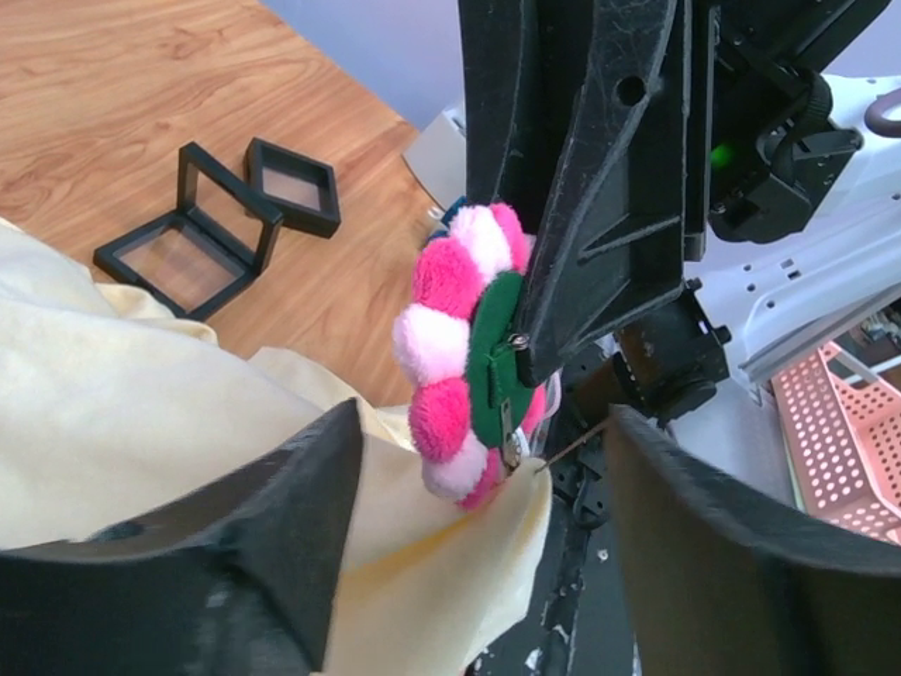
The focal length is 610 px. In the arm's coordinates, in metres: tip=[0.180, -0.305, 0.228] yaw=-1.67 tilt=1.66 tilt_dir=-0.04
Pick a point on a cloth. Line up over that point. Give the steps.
Cloth: pixel (73, 407)
Going straight down, the gripper lands at: (483, 414)
Gap right in the picture ≈ -0.094 m
Gap up in the picture ≈ 0.031 m
Picture right, in the arm's axes = (cos(yaw), sin(yaw)) = (cos(-1.67), sin(-1.67)) = (-0.099, -0.995)
Picture up, in the arm's axes = (-sin(yaw), cos(yaw)) = (0.995, -0.099)
Move = gap right × picture right + gap up × picture up = -0.094 × (-0.099, -0.995) + 0.031 × (0.995, -0.099) = (0.040, 0.090) m
Target = tip + move = (0.180, -0.305) + (0.040, 0.090) = (0.220, -0.215) m
Length of the move = √(0.040² + 0.090²) = 0.098 m
Lined up already (within 0.02 m)? 0.098 ≥ 0.02, so no
